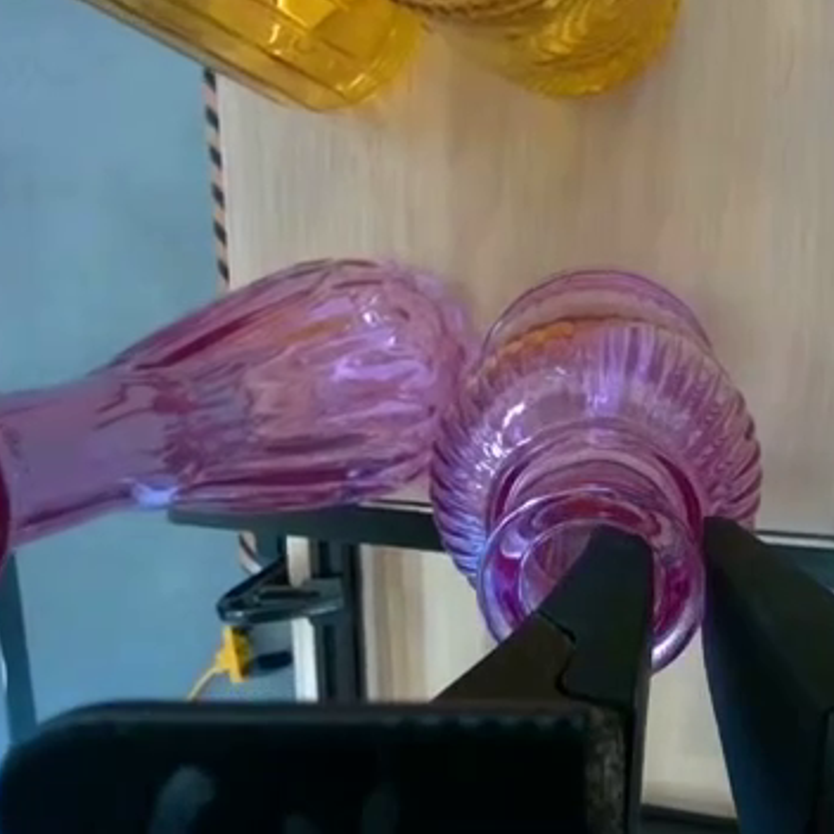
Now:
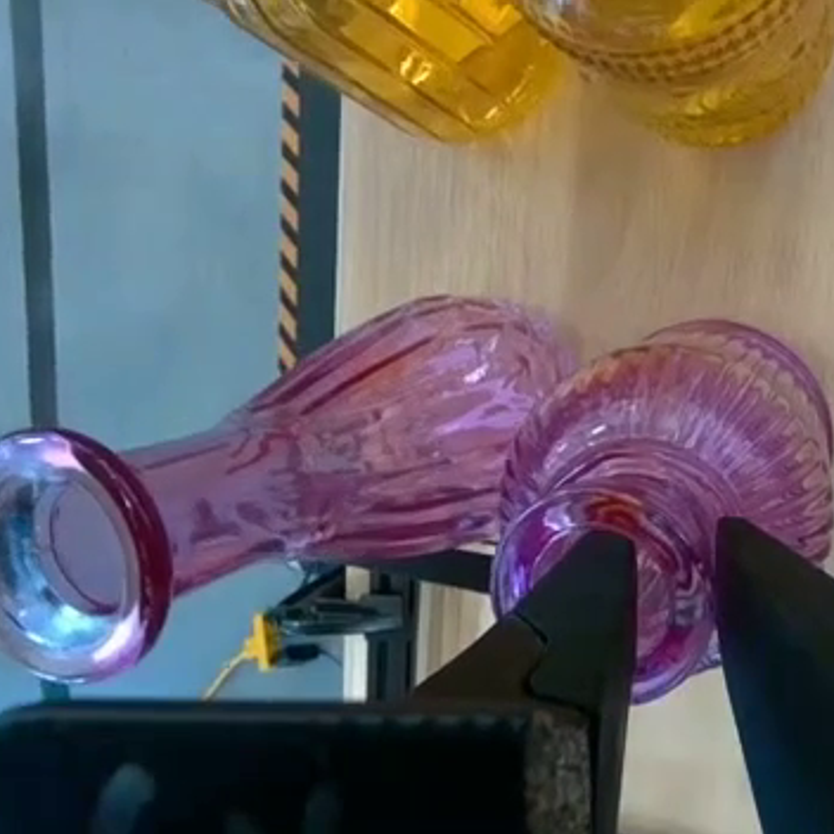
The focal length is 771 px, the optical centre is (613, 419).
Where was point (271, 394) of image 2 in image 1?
[141, 347]
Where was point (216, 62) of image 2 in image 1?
[135, 71]
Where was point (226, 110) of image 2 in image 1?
[149, 119]
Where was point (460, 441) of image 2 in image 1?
[347, 390]
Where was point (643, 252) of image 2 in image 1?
[520, 205]
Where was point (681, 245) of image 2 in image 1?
[555, 195]
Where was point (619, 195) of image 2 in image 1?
[492, 151]
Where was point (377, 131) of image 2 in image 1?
[254, 106]
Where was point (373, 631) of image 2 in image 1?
[317, 614]
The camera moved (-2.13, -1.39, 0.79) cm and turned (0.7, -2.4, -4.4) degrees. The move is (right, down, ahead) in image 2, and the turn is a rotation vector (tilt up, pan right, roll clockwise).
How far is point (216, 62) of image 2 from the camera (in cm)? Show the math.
Same point in image 1: (135, 71)
Lens distortion: small
With the camera's turn undone = (135, 71) rotated by (-0.7, 2.4, 4.4) degrees = (208, 57)
Disparity in x = 208 − 216 = -8 px, too small to triangulate
Depth by eye ≈ 136.8 cm
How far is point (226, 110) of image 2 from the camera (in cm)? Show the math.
Same point in image 1: (149, 119)
Lens distortion: small
With the camera's turn undone = (149, 119) rotated by (-0.7, 2.4, 4.4) degrees = (217, 104)
Disparity in x = 217 − 226 = -9 px, too small to triangulate
Depth by eye ≈ 137.6 cm
